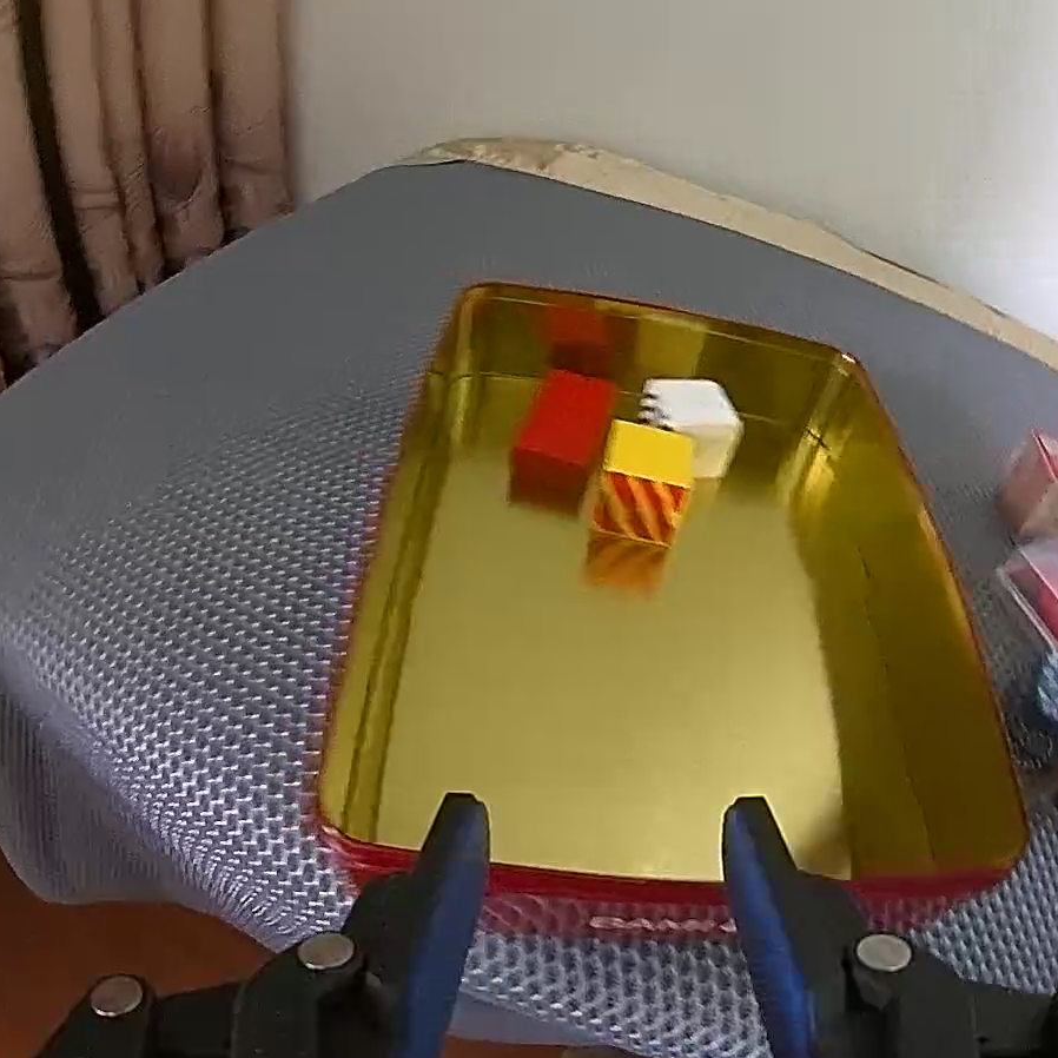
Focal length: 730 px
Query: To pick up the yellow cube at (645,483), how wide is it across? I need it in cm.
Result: 3 centimetres
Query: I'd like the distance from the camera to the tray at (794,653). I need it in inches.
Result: 10 inches.
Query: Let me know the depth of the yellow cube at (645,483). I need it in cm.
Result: About 26 centimetres from the camera.
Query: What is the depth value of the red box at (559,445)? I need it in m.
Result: It's about 0.28 metres away.
